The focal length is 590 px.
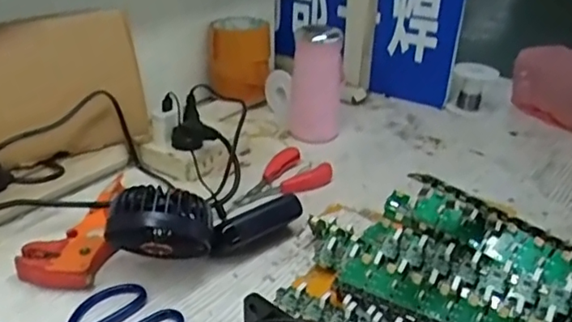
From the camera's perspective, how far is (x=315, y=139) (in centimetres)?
74.6

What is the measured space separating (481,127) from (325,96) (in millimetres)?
221

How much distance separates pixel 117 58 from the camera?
24.65 inches

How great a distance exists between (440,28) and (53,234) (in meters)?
0.558

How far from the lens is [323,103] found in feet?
2.395

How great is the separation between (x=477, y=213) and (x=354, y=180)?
226mm

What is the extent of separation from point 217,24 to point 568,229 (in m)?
0.512

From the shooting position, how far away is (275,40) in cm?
95.5

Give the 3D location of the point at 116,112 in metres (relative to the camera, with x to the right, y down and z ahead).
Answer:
(-0.182, -0.053, 0.629)

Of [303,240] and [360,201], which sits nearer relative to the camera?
[303,240]

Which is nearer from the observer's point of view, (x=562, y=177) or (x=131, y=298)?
(x=131, y=298)

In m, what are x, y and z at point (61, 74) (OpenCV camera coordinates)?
(-0.230, -0.088, 0.601)

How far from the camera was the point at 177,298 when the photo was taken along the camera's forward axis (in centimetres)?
48.4

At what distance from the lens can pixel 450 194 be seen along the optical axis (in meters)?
0.450

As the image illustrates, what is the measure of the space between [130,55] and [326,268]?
0.315 metres

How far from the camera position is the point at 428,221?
498mm

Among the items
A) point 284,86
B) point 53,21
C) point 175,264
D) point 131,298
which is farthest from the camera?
point 284,86

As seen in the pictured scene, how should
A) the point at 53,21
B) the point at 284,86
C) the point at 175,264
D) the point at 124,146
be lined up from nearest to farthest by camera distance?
the point at 175,264
the point at 53,21
the point at 124,146
the point at 284,86

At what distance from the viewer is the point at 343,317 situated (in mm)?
452

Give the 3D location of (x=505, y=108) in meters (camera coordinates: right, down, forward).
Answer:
(0.319, -0.076, 0.852)

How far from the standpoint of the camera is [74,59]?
1.984 ft

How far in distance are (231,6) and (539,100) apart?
45.3 cm

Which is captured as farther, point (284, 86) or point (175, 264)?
point (284, 86)
